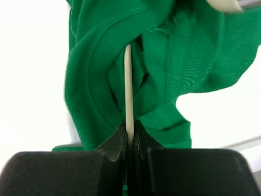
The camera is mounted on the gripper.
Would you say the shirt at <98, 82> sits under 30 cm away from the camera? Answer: Yes
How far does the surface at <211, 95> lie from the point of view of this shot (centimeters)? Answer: About 21.2 cm
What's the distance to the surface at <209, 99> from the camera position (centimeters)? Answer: About 21.1 cm
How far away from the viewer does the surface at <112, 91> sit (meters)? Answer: About 0.149 m
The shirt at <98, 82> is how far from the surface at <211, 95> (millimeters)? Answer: About 153 mm
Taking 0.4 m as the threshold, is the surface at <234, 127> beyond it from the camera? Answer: No
